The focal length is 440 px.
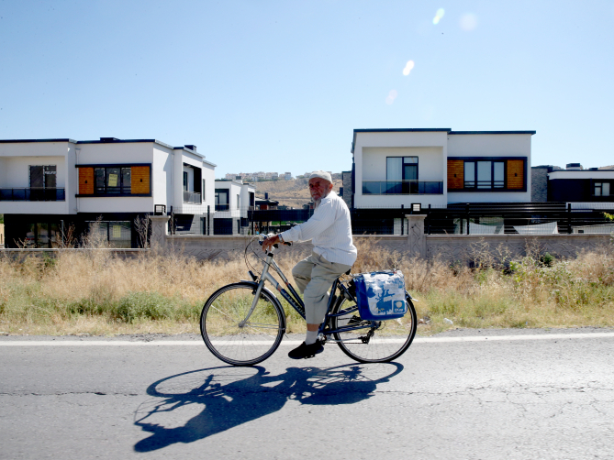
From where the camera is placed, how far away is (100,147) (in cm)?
2747

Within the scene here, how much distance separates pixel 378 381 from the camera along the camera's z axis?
3.63m

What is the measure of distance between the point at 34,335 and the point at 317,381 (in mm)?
3556

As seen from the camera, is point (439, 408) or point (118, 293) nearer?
point (439, 408)

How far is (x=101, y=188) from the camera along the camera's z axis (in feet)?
91.2

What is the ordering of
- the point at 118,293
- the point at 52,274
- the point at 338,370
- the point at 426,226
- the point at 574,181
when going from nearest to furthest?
the point at 338,370, the point at 118,293, the point at 52,274, the point at 426,226, the point at 574,181

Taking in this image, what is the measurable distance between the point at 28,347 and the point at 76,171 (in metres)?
26.4

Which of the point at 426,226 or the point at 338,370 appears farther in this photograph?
the point at 426,226

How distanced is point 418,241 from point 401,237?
48cm

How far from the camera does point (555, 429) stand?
9.04 feet

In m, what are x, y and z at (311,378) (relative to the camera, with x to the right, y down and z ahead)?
(0.04, 1.26, 3.68)

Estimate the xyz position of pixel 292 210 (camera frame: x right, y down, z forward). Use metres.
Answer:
(-0.67, -0.91, 20.10)

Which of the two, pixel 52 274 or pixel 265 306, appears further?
pixel 52 274

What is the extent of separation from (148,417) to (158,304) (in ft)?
10.5

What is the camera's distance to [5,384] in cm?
358

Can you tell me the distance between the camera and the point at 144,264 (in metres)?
9.37

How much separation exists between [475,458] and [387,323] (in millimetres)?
2664

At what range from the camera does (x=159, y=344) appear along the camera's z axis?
185 inches

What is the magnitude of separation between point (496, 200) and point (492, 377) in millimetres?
23922

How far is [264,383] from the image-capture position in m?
3.60

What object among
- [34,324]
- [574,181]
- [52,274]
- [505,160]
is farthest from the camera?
[574,181]

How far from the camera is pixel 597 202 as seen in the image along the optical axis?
3534 centimetres

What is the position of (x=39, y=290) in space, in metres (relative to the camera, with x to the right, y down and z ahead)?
(-4.39, 1.00, 7.25)
